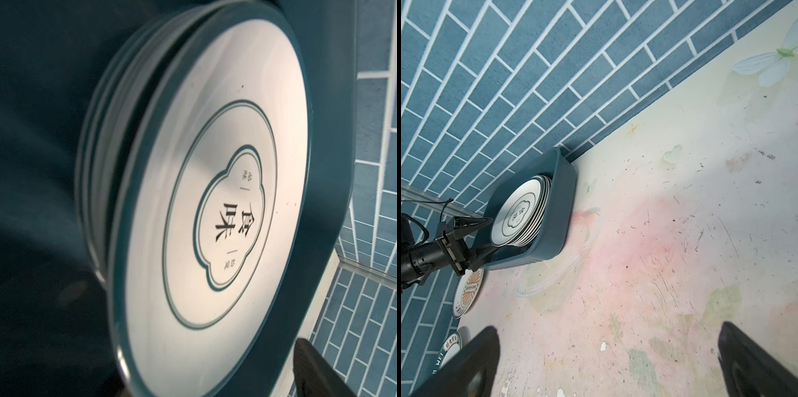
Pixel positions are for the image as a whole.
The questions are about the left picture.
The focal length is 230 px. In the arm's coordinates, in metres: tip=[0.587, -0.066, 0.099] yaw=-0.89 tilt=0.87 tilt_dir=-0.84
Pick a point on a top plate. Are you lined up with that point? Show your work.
Top plate: at (214, 212)
Going straight down, the gripper lands at: (185, 323)
Error right in the image ≈ 0.029 m
Error up in the image ≈ 0.040 m
Image right, in the arm's axes = (cos(yaw), sin(yaw)) = (cos(-0.89), sin(-0.89)) = (0.629, -0.777)
Image up, in the arm's axes = (-sin(yaw), cos(yaw)) = (0.777, 0.629)
Move = error right * image right + error up * image up = 0.029 * (0.629, -0.777) + 0.040 * (0.777, 0.629) = (0.049, 0.003) m
Goal = tip + move = (0.587, -0.066) + (0.049, 0.003) = (0.636, -0.063) m
Length of the move = sqrt(0.049^2 + 0.003^2) = 0.049 m
Lined up (within 0.02 m)? 0.049 >= 0.02, so no
